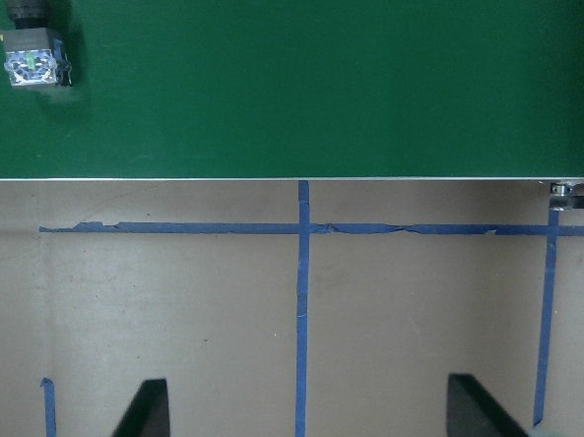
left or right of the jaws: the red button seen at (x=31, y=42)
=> Left
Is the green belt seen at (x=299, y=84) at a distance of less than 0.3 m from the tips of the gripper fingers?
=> Yes
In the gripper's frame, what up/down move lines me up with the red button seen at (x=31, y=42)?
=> 16.7 cm up
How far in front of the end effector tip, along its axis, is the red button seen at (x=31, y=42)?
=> 18.9 cm
